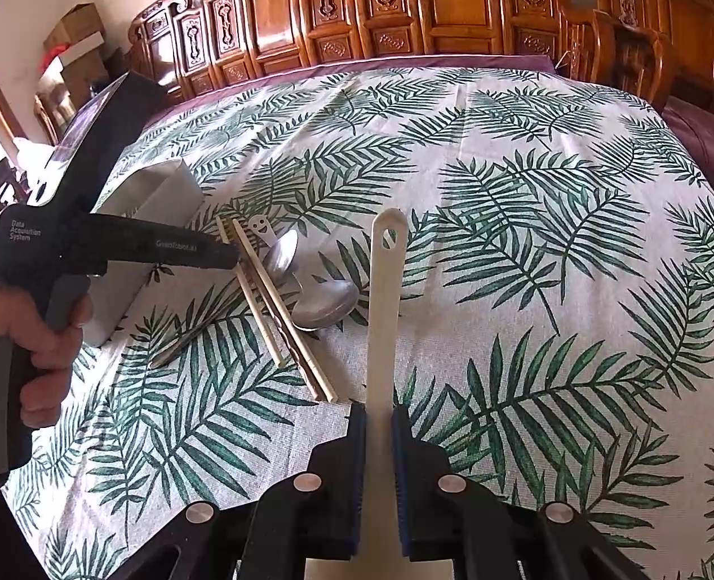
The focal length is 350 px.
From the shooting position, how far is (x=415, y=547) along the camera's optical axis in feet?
0.198

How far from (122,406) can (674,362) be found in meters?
0.368

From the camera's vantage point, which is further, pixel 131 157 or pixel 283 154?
pixel 131 157

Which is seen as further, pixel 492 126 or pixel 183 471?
pixel 492 126

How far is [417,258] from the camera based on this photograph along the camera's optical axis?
22.3 cm

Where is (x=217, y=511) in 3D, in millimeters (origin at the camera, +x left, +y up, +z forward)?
(34, -50, 64)

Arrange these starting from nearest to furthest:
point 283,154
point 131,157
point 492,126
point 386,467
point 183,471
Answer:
point 386,467
point 183,471
point 492,126
point 283,154
point 131,157

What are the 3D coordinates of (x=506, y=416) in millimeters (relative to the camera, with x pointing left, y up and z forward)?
(-72, -60, 148)

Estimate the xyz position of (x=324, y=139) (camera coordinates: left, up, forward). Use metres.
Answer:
(0.039, 0.173, 0.371)

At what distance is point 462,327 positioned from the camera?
0.185 metres

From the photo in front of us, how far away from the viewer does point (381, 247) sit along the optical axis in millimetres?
122

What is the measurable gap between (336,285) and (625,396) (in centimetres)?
18.1

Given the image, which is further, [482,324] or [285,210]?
[285,210]

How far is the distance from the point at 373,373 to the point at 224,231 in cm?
22.4

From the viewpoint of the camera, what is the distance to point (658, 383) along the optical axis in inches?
5.21

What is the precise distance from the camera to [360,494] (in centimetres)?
7.5

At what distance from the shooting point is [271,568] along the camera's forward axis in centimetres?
4.7

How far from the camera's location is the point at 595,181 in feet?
0.794

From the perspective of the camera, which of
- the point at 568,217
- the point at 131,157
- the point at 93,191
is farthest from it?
the point at 131,157

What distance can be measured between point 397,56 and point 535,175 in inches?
40.77

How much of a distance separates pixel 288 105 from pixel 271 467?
1.679ft

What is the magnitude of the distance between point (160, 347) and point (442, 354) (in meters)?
0.199

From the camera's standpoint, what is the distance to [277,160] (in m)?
0.358
